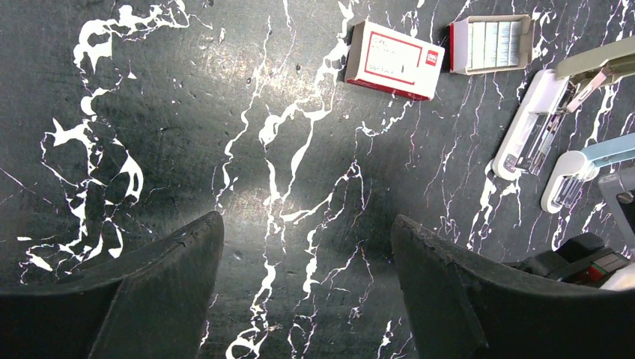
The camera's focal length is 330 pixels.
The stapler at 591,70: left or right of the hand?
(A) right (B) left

(A)

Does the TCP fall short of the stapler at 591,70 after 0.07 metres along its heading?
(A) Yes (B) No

(A)

